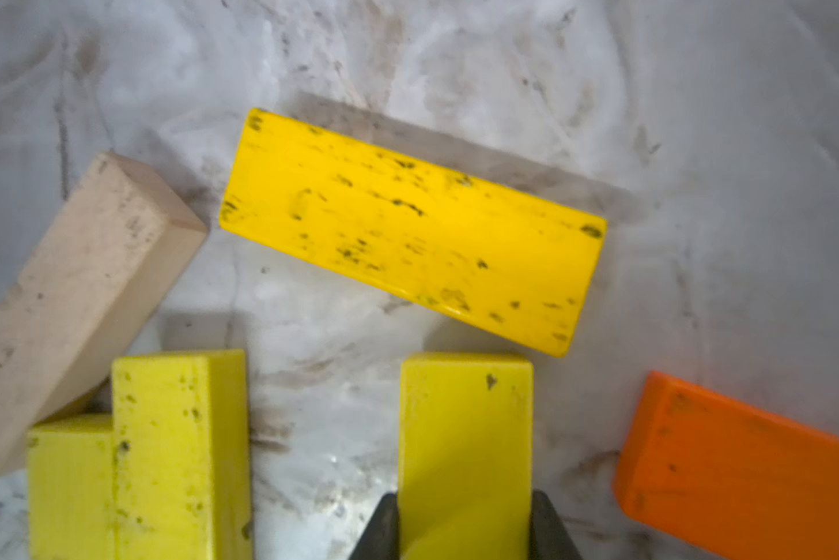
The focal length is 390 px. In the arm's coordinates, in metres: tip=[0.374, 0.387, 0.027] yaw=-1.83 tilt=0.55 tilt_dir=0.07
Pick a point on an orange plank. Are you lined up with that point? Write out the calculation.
Orange plank: at (818, 506)
Where the gripper would land: (467, 514)
Error right in the image ~ 0.071 m
Error up in the image ~ 0.012 m
Image right, in the arm's axes = (cos(yaw), sin(yaw)) = (cos(-1.83), sin(-1.83)) = (-0.256, -0.967)
Image up, in the arm's axes = (-sin(yaw), cos(yaw)) = (0.967, -0.256)
Move = error right * image right + error up * image up = 0.071 * (-0.256, -0.967) + 0.012 * (0.967, -0.256) = (-0.007, -0.072) m
Goal = tip + move = (0.374, 0.387) + (-0.007, -0.072) = (0.367, 0.315) m
Length of the move = sqrt((-0.007)**2 + (-0.072)**2) = 0.072 m
Lined up (within 0.02 m)? 0.072 >= 0.02, so no
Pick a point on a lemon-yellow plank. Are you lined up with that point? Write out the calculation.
Lemon-yellow plank: at (465, 423)
Where the gripper would land: (467, 514)
Error right in the image ~ 0.003 m
Error up in the image ~ 0.025 m
Image right, in the arm's axes = (cos(yaw), sin(yaw)) = (cos(-1.83), sin(-1.83)) = (-0.256, -0.967)
Image up, in the arm's axes = (-sin(yaw), cos(yaw)) = (0.967, -0.256)
Move = error right * image right + error up * image up = 0.003 * (-0.256, -0.967) + 0.025 * (0.967, -0.256) = (0.023, -0.009) m
Goal = tip + move = (0.374, 0.387) + (0.023, -0.009) = (0.397, 0.378) m
Length of the move = sqrt(0.023**2 + (-0.009)**2) = 0.025 m
Lined up (within 0.02 m)? 0.025 >= 0.02, so no
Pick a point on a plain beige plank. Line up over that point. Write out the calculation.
Plain beige plank: at (70, 308)
Where the gripper would land: (467, 514)
Error right in the image ~ -0.110 m
Error up in the image ~ 0.046 m
Image right, in the arm's axes = (cos(yaw), sin(yaw)) = (cos(-1.83), sin(-1.83)) = (-0.256, -0.967)
Image up, in the arm's axes = (-sin(yaw), cos(yaw)) = (0.967, -0.256)
Move = error right * image right + error up * image up = -0.110 * (-0.256, -0.967) + 0.046 * (0.967, -0.256) = (0.073, 0.095) m
Goal = tip + move = (0.374, 0.387) + (0.073, 0.095) = (0.447, 0.482) m
Length of the move = sqrt(0.073**2 + 0.095**2) = 0.120 m
Lined up before moving (within 0.02 m)? 0.120 >= 0.02, so no
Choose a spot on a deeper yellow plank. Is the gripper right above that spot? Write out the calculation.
Deeper yellow plank: at (414, 231)
Where the gripper would land: (467, 514)
Error right in the image ~ -0.011 m
Error up in the image ~ 0.063 m
Image right, in the arm's axes = (cos(yaw), sin(yaw)) = (cos(-1.83), sin(-1.83)) = (-0.256, -0.967)
Image up, in the arm's axes = (-sin(yaw), cos(yaw)) = (0.967, -0.256)
Move = error right * image right + error up * image up = -0.011 * (-0.256, -0.967) + 0.063 * (0.967, -0.256) = (0.064, -0.005) m
Goal = tip + move = (0.374, 0.387) + (0.064, -0.005) = (0.438, 0.382) m
Length of the move = sqrt(0.064**2 + (-0.005)**2) = 0.064 m
Lined up (within 0.02 m)? 0.064 >= 0.02, so no
